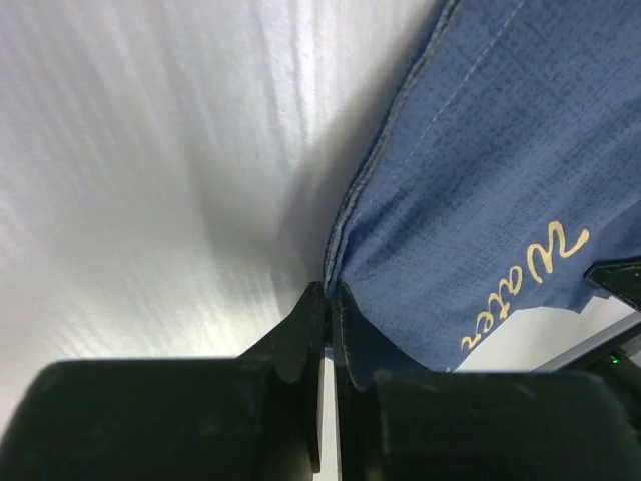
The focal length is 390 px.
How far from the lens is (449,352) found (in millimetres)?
223

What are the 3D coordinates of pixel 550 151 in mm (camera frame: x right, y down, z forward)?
(89, -35, 154)

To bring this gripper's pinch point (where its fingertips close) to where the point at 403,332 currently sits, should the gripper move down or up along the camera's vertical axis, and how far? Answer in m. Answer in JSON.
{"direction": "down", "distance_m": 0.025}

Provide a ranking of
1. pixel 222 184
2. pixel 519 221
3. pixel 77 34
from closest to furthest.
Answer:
pixel 77 34, pixel 222 184, pixel 519 221

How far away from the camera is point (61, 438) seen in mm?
30

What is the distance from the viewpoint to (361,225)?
138 mm

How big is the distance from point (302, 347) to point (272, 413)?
46 millimetres

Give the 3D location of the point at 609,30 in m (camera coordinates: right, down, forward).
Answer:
(0.094, -0.070, 0.129)

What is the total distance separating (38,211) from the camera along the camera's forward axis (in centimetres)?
9.1

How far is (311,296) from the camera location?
4.89 inches

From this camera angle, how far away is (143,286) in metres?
0.116

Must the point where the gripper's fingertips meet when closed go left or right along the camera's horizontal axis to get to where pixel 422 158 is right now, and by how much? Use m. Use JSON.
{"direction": "right", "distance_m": 0.032}

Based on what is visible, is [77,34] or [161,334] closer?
[77,34]

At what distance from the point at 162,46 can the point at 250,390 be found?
0.079m

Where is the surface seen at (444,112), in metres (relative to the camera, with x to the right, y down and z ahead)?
(0.038, -0.041, 0.125)

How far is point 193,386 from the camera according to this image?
3.2cm

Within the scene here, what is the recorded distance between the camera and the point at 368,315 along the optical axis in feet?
0.555

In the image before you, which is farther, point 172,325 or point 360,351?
point 172,325

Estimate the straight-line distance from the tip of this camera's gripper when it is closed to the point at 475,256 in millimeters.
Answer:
74

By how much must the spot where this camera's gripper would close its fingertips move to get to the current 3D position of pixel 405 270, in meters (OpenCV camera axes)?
(0.032, -0.007, 0.012)

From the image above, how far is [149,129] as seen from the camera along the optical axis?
0.091m

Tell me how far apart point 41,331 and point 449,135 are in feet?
0.453

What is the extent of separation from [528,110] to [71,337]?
16.6 cm

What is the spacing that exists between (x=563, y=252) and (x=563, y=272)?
0.029 metres

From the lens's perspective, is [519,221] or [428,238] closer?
[428,238]

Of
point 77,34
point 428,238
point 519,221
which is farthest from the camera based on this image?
point 519,221

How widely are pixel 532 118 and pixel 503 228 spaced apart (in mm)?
53
